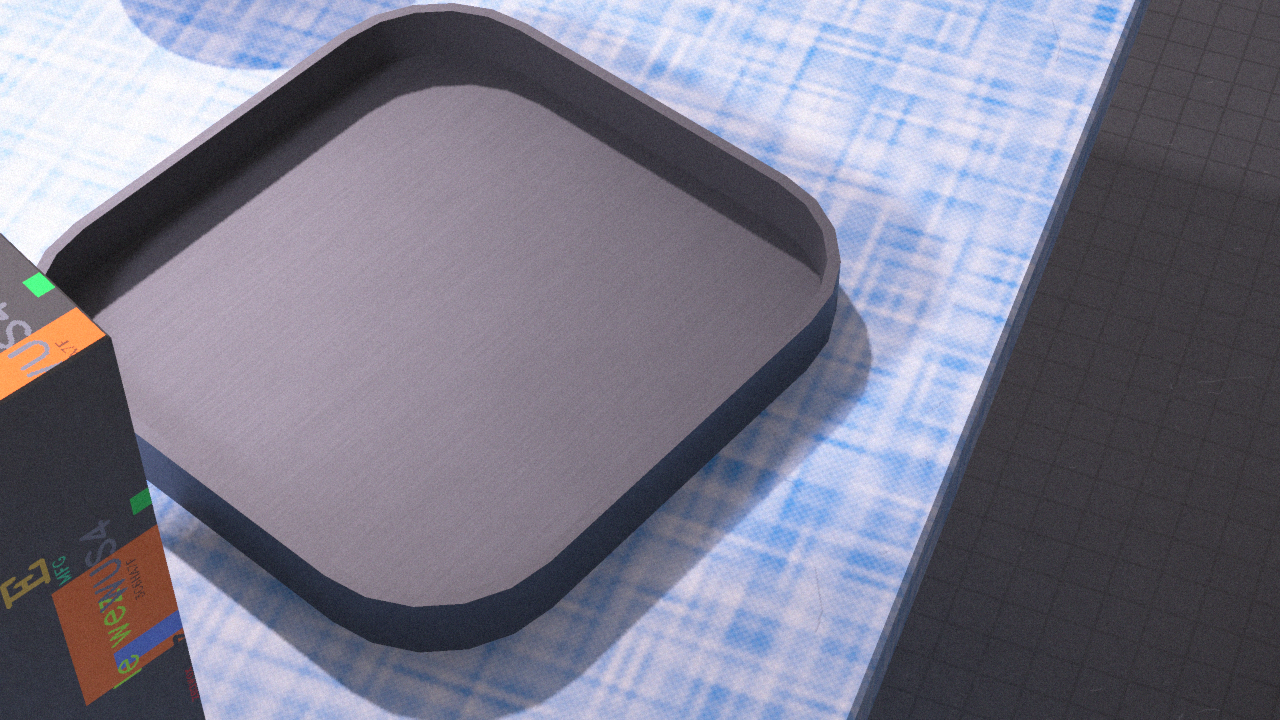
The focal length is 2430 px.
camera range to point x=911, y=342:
0.81 m
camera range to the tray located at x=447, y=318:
0.82 m
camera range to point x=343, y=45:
0.88 m
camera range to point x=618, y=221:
0.85 m
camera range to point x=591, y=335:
0.81 m
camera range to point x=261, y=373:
0.80 m
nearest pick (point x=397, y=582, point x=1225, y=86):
Point x=397, y=582
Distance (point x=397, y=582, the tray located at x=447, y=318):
0.11 m
